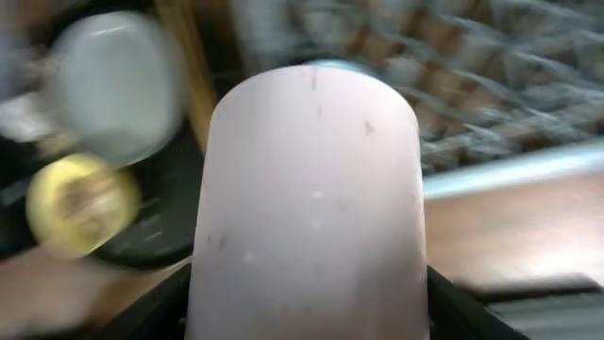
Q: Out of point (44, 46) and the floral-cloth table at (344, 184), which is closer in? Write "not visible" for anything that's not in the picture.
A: not visible
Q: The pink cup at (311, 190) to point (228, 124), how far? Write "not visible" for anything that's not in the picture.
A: About 29 mm
